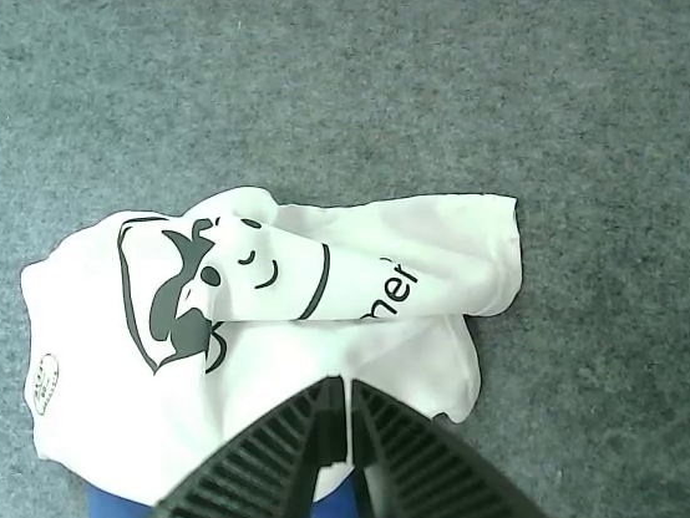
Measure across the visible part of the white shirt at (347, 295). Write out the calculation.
Real size ≈ 26.2 cm
Endpoints: (32, 412), (519, 232)
Size in the image = √((519 − 32)² + (412 − 232)²) = 519 px
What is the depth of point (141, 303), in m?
0.27
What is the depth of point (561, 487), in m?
0.29
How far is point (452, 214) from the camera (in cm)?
31.1
